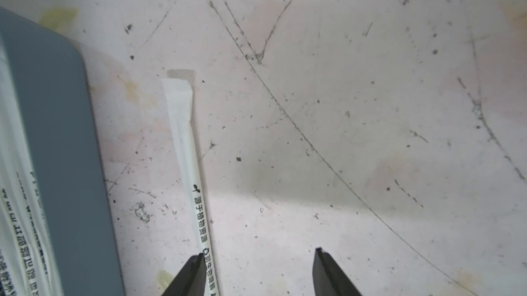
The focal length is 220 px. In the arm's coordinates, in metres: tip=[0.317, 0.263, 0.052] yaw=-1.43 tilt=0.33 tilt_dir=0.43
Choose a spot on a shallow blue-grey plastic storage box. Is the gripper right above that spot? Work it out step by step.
Shallow blue-grey plastic storage box: at (44, 59)
Spot straight below the gripper: (264, 222)
Gap right in the image ≈ -0.105 m
Gap up in the image ≈ 0.085 m
Image right, in the arm's axes = (cos(yaw), sin(yaw)) = (cos(-1.43), sin(-1.43)) = (0.140, -0.990)
Image up, in the arm's axes = (-sin(yaw), cos(yaw)) = (0.990, 0.140)
Move = gap right × image right + gap up × image up = -0.105 × (0.140, -0.990) + 0.085 × (0.990, 0.140) = (0.069, 0.116) m
Goal = tip + move = (0.317, 0.263) + (0.069, 0.116) = (0.386, 0.379) m
Length of the move = √(0.069² + 0.116²) = 0.135 m
Lined up (within 0.02 m)? 0.135 ≥ 0.02, so no
